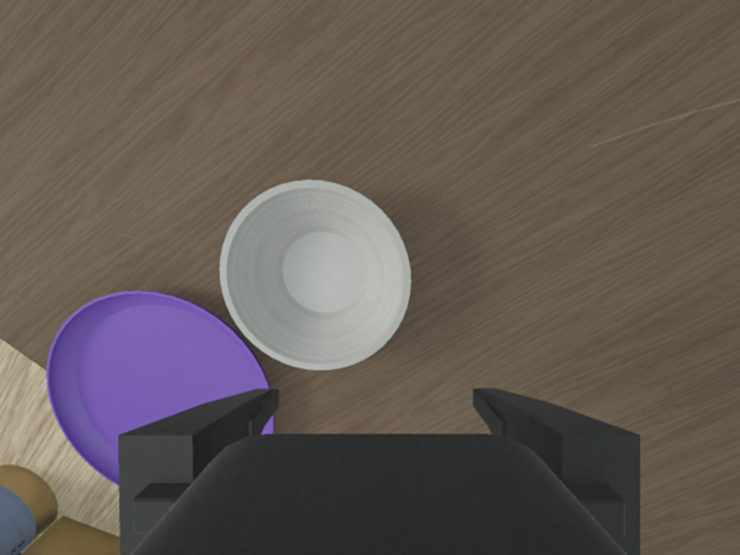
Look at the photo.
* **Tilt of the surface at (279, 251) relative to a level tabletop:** 43 deg
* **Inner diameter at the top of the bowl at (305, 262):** 9 cm
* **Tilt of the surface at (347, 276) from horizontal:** 0 deg
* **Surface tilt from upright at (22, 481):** 0 deg
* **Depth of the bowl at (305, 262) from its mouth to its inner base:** 2 cm
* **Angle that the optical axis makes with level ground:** 77 deg
